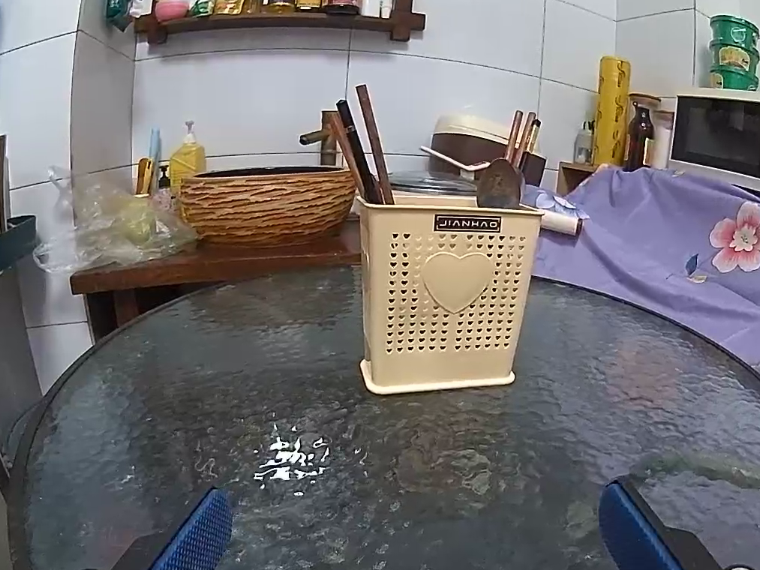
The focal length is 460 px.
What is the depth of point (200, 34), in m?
0.901
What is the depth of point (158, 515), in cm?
23.3
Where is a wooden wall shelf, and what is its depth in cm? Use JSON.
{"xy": [283, 18], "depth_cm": 88.8}
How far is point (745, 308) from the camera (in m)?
0.689
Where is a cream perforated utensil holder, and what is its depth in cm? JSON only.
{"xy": [452, 298], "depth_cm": 35.7}
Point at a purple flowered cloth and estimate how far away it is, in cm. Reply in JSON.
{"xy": [754, 292], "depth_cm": 69.2}
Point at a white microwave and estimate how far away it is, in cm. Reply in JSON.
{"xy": [754, 137], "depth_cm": 74.7}
